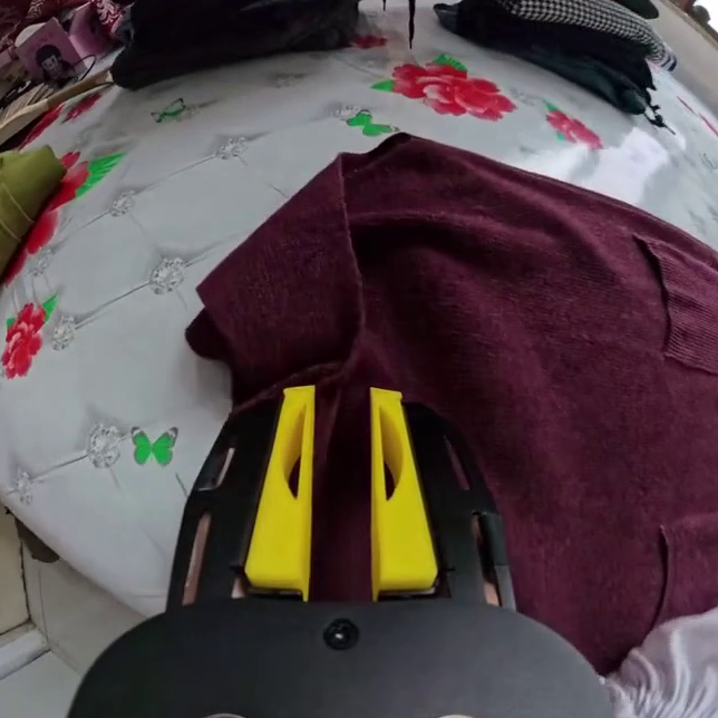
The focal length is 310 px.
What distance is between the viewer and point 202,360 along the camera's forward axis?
8.16 inches

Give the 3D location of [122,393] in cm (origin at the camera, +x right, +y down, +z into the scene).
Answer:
(-18.1, 2.2, 19.8)

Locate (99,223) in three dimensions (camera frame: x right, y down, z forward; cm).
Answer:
(-26.6, -14.8, 24.4)

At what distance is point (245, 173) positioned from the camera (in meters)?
0.256

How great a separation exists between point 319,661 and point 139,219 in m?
0.345

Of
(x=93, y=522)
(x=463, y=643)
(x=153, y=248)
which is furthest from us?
(x=153, y=248)

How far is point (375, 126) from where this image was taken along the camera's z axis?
277 mm

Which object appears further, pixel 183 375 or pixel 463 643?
pixel 183 375

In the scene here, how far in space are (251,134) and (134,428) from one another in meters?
0.301

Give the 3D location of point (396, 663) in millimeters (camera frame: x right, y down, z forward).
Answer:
(7, 51, 37)

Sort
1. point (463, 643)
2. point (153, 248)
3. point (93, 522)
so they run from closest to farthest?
point (463, 643) < point (93, 522) < point (153, 248)

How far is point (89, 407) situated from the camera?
0.636 feet

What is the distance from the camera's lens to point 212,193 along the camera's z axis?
24.9cm

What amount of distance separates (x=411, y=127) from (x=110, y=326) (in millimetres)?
342

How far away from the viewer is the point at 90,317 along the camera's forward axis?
0.216 metres

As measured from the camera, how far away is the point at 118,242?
236mm

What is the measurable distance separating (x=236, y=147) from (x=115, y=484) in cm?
32.4

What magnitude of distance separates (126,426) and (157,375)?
0.152 ft

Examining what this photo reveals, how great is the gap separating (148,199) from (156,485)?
0.875ft

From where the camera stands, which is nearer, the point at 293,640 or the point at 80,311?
the point at 293,640

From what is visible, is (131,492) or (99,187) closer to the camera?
(131,492)

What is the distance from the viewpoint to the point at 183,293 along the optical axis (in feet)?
0.727

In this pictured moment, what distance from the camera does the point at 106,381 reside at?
200 mm
